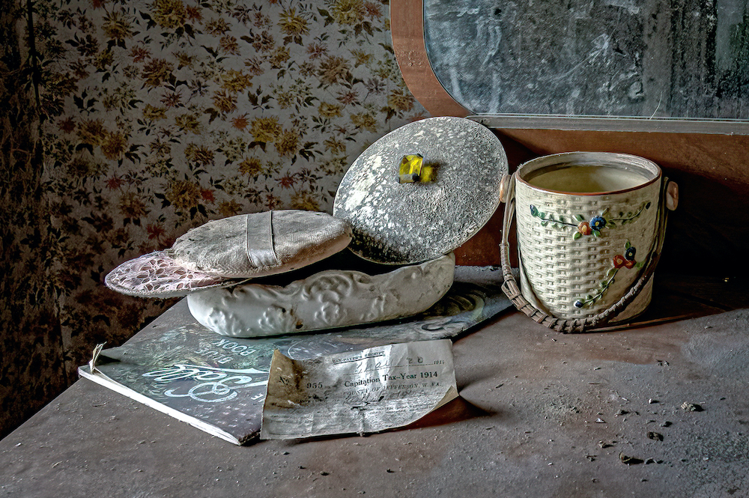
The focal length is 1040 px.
**Does the basket-weave ceramic jar at (585, 230) measure less than 20 cm from side to side?**
yes

**How far do you reckon the lace doily at (161, 278) is from the paper receipt at (358, 390)?**
20.4 cm

**Test: the wicker handle on jar at (606, 313) width greater than 30 cm?**
no

